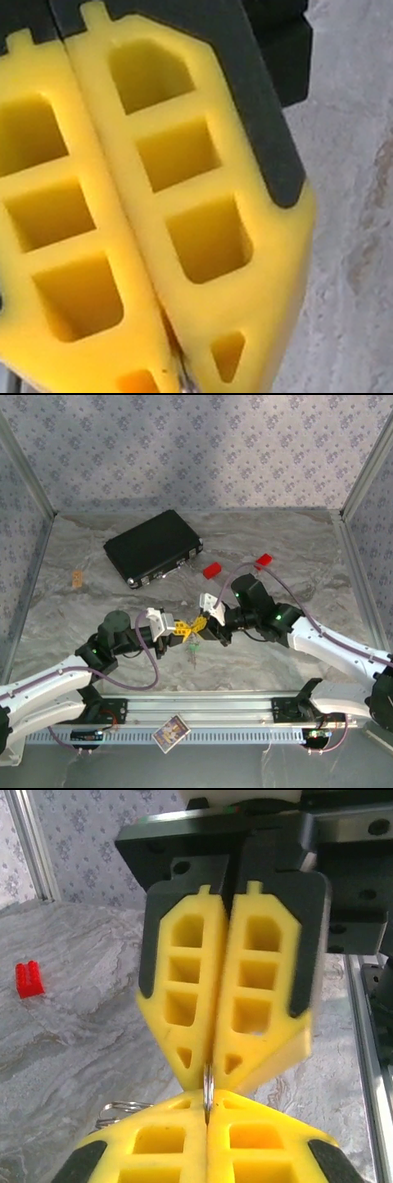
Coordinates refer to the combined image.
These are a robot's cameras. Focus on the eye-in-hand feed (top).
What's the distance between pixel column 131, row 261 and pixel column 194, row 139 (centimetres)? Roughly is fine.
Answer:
roughly 2cm
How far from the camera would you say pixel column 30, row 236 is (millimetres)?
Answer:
Somewhere near 93mm.
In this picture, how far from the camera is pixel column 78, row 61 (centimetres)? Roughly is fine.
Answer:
That's 9cm.
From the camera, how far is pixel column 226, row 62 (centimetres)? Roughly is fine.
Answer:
10cm.
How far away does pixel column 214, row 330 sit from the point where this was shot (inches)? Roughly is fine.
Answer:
Roughly 3in from the viewpoint.
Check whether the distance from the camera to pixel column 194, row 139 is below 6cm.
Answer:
No.
